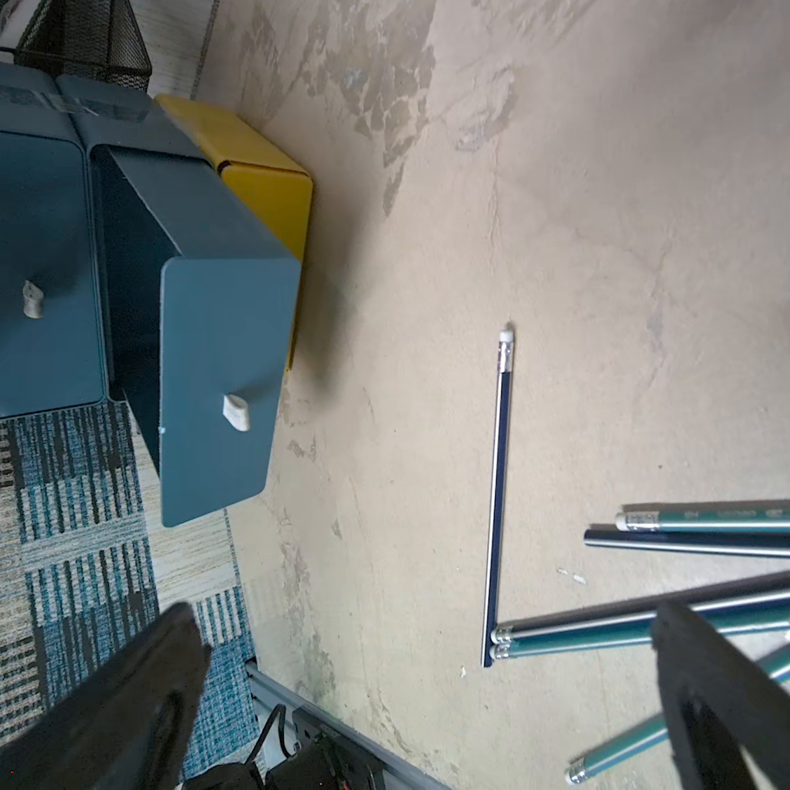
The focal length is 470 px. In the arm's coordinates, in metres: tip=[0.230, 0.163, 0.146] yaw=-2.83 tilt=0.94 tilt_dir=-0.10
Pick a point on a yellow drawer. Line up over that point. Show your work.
Yellow drawer: at (264, 169)
Spot straight below the gripper: (711, 481)
Gap right in the image ≈ -0.298 m
Gap up in the image ≈ 0.151 m
Image right, in the arm's axes = (cos(yaw), sin(yaw)) = (cos(-2.83), sin(-2.83)) = (-0.952, -0.307)
Image up, in the arm's axes = (-sin(yaw), cos(yaw)) = (0.307, -0.952)
Move = gap right · image right + gap up · image up = -0.298 · (-0.952, -0.307) + 0.151 · (0.307, -0.952) = (0.330, -0.052) m
Target = tip + move = (0.230, 0.163) + (0.330, -0.052) = (0.560, 0.111) m
Length of the move = √(0.330² + (-0.052)²) = 0.334 m
Lined up already (within 0.02 m)? 0.334 ≥ 0.02, so no
